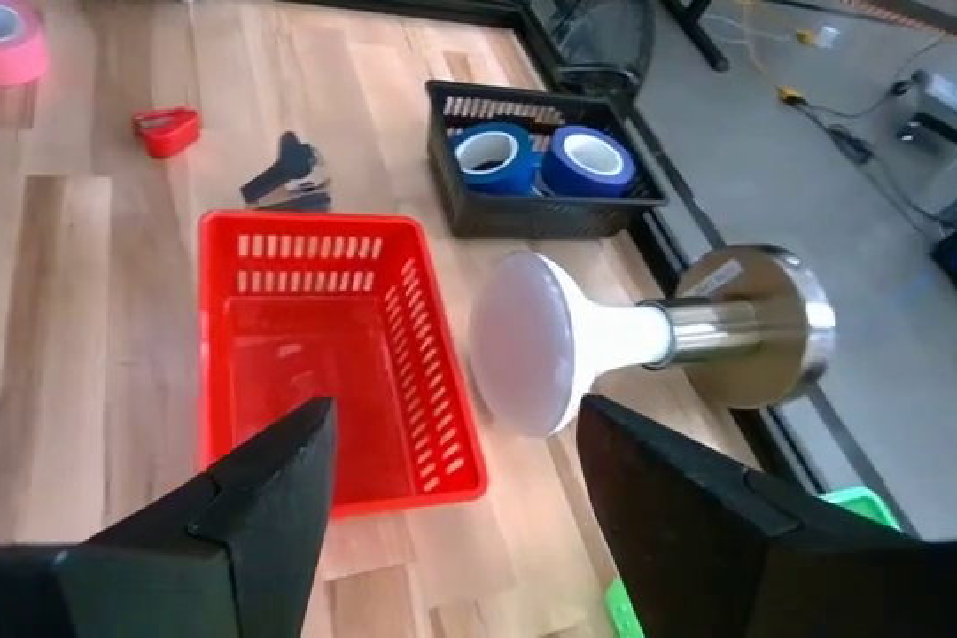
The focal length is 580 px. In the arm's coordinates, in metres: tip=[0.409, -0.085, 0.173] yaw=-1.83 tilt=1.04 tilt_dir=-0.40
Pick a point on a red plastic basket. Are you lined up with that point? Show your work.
Red plastic basket: at (335, 348)
Spot straight below the gripper: (342, 611)
Error right in the image ≈ -0.015 m
Error up in the image ≈ 0.131 m
Image right, in the arm's axes = (cos(yaw), sin(yaw)) = (cos(-1.83), sin(-1.83)) = (-0.256, -0.967)
Image up, in the arm's axes = (-sin(yaw), cos(yaw)) = (0.967, -0.256)
Move = error right × image right + error up × image up = -0.015 × (-0.256, -0.967) + 0.131 × (0.967, -0.256) = (0.131, -0.019) m
Target = tip + move = (0.409, -0.085) + (0.131, -0.019) = (0.540, -0.104) m
Length of the move = √(0.131² + (-0.019)²) = 0.132 m
Lined up (within 0.02 m)? 0.132 ≥ 0.02, so no
